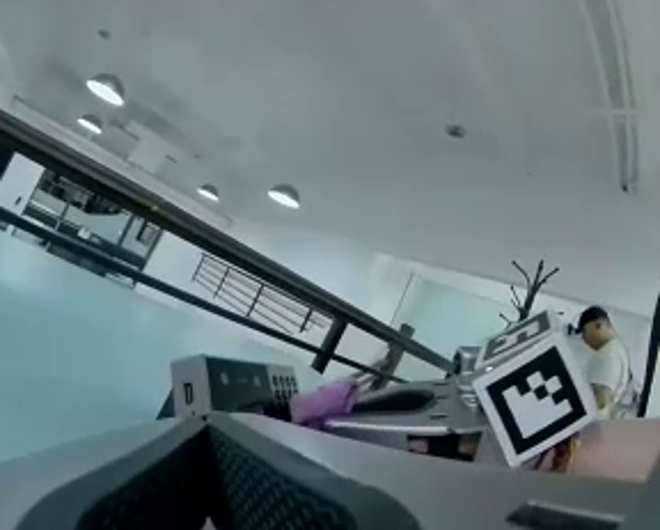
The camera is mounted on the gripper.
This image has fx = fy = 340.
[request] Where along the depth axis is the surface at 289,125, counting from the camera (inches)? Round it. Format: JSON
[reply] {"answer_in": 176}
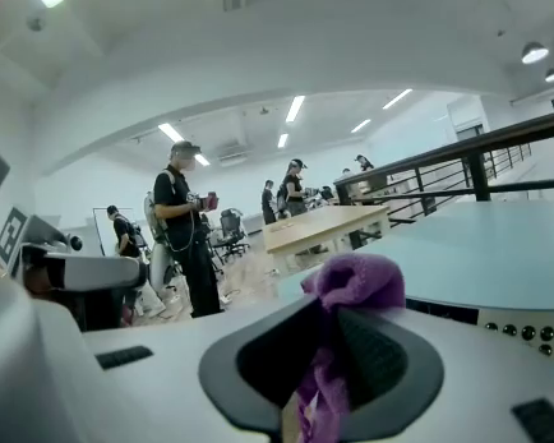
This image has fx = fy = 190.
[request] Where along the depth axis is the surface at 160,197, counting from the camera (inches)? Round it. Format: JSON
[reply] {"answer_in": 65}
